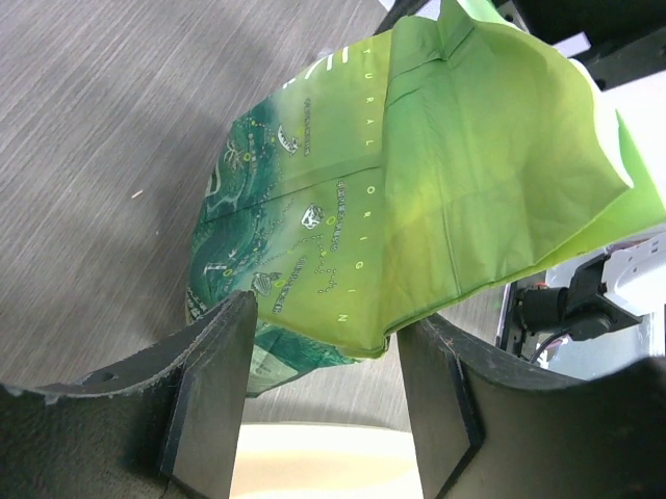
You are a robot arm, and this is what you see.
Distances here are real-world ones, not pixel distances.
The Euclidean distance from the point at (456, 96) to the point at (392, 113) measures 27mm.
The point at (185, 309) and the point at (360, 129) are 206mm apart.
Of the two, the point at (46, 209) and the point at (456, 96), the one nearest the camera is the point at (456, 96).
The distance from the point at (335, 176) to the point at (207, 324) is 109mm.
The depth gap between the point at (207, 324) and the farther point at (392, 113) is 61mm.
